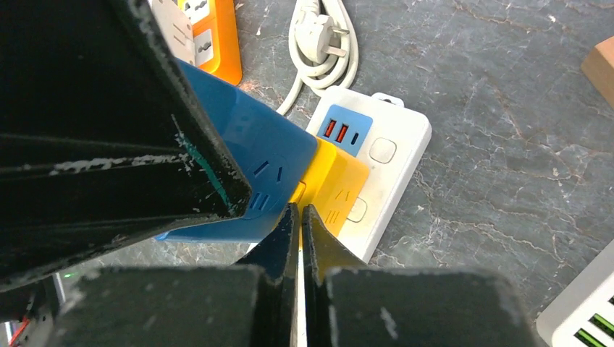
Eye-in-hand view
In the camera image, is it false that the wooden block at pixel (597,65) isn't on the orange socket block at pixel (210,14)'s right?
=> yes
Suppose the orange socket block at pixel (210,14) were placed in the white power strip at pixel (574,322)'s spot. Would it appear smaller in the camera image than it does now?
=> no
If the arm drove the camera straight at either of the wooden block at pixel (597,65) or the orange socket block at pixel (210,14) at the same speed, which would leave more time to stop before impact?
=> the orange socket block
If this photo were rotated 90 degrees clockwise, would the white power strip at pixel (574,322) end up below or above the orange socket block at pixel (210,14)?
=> below
